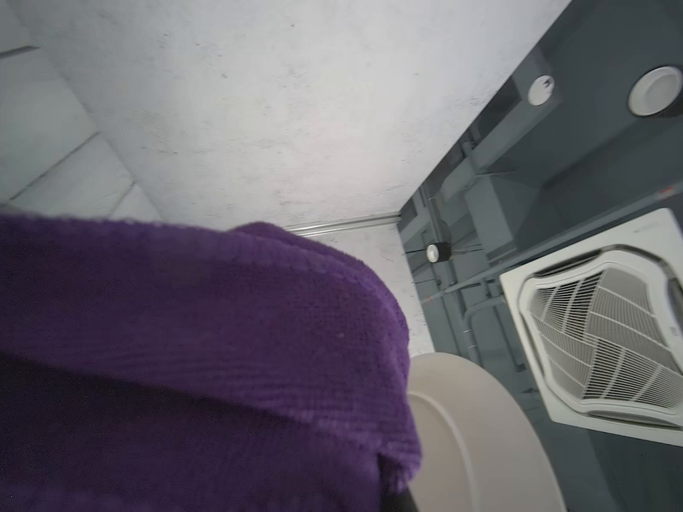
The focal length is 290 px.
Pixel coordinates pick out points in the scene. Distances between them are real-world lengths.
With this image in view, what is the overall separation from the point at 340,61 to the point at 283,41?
0.278ft

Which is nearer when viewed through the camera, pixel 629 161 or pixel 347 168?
pixel 347 168

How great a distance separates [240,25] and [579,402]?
1918 millimetres

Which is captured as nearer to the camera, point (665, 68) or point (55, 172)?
point (55, 172)

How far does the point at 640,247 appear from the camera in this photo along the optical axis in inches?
43.34

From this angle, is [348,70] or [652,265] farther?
[652,265]

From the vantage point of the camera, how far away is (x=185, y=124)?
458 millimetres

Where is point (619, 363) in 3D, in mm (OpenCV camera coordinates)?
(1200, 436, 1215)

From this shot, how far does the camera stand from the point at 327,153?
596 millimetres

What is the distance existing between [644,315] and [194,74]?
1.631m

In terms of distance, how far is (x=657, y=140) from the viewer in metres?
1.414

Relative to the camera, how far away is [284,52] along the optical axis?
387mm

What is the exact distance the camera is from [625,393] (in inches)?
47.82

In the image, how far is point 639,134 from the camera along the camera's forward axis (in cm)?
146.4

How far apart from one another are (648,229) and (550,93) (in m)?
0.779

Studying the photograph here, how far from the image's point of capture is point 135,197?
59.5 centimetres

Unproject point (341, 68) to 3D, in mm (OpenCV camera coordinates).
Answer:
(0, -254, 427)
